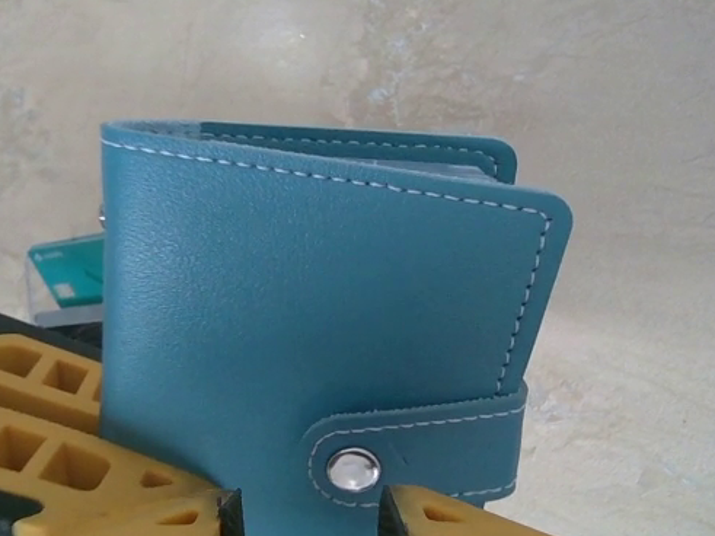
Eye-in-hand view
Input: If you were moving the teal credit card at (70,265) instead, would you move it left or right, as the camera sees it, to put it dead centre? Answer in JSON.
Output: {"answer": "right"}
Input: From the camera's view, which side of the gripper is the teal credit card at (70,265) on, left or right? Answer in JSON.
Output: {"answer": "left"}
